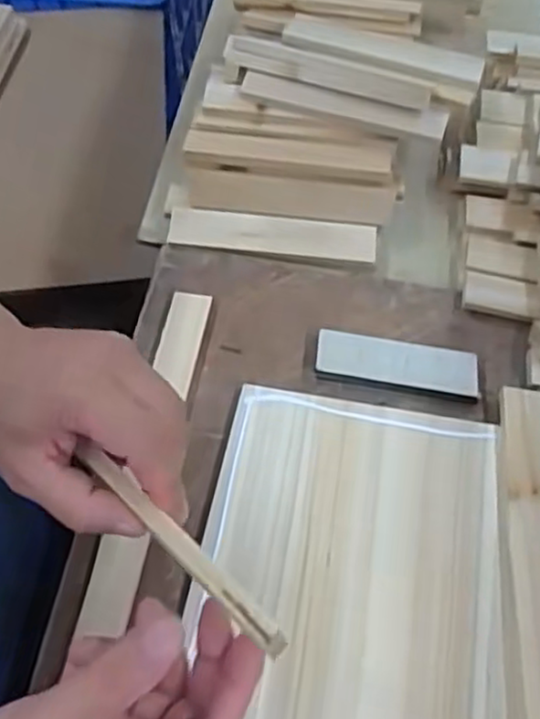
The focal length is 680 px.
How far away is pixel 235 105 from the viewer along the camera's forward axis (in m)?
0.503

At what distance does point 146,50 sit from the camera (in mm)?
1044

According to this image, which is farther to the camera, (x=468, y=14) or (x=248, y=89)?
(x=468, y=14)

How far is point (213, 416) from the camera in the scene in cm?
46.5

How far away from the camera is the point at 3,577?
1.334ft

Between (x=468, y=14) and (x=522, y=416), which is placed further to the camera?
(x=468, y=14)

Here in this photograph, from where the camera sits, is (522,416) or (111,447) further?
(522,416)

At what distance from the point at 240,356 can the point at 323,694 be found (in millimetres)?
214

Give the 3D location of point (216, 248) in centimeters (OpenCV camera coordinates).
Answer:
(-4.0, -8.7, 51.3)

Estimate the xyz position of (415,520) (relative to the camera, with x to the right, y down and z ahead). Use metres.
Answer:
(0.094, 0.100, 0.446)

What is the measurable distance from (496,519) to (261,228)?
26.0cm

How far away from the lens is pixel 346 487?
1.488ft

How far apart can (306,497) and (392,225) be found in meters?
0.216

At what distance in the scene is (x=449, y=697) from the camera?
0.410 meters

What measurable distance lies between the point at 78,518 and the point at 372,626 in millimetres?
201

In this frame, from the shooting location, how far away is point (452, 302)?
0.502 metres

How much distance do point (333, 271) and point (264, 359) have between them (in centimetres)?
9.1

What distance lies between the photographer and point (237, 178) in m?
0.510

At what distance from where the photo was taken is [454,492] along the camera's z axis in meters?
0.446

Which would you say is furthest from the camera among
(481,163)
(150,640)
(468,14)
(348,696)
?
(468,14)

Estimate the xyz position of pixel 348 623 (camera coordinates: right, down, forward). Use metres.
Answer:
(0.049, 0.158, 0.431)

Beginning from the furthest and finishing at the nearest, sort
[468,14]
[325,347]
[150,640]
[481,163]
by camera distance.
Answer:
[468,14] → [481,163] → [325,347] → [150,640]

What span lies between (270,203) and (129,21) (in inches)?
28.01
